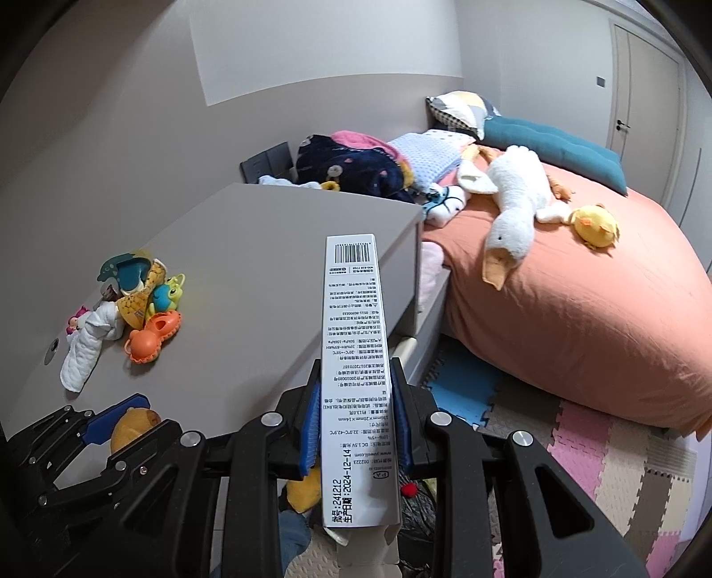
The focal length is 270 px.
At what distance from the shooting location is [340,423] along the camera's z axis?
0.090 metres

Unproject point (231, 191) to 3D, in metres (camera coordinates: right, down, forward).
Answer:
(-0.288, -0.249, 0.542)

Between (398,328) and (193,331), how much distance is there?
1.382 ft

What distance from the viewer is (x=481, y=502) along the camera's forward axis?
0.147 ft

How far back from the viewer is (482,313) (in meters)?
0.756

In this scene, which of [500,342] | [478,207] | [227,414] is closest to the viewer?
[227,414]

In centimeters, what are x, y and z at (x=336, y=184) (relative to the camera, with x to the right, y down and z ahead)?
(-4.8, -26.7, 58.9)

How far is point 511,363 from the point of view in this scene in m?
0.811

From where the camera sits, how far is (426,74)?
1219 mm

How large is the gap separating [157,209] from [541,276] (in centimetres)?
97.2

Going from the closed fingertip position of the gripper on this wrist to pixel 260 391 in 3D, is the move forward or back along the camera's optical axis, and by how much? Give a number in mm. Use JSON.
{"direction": "forward", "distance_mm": 77}

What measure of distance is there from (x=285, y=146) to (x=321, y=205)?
1.366 ft

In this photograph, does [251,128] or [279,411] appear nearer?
[279,411]

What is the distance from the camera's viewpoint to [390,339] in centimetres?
59.7

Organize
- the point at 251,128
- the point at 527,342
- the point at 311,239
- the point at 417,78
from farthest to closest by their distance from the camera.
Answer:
the point at 417,78, the point at 527,342, the point at 251,128, the point at 311,239

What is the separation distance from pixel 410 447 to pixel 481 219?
89.8 cm

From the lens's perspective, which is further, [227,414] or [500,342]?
[500,342]

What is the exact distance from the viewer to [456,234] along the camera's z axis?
0.766 metres

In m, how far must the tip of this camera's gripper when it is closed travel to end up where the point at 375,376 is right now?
0.030

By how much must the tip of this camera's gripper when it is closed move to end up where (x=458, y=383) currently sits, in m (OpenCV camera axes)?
(0.373, 0.271, 0.800)

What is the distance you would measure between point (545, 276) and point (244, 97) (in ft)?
3.048

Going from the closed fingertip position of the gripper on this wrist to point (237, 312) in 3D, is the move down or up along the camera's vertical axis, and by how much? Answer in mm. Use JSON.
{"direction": "up", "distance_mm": 24}

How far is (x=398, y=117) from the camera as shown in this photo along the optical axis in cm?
114.6

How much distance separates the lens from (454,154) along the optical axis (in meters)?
0.947

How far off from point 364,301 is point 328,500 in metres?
0.083

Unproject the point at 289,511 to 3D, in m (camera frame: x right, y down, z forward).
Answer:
(-0.204, 0.634, 0.618)

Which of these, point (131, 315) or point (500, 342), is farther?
point (500, 342)
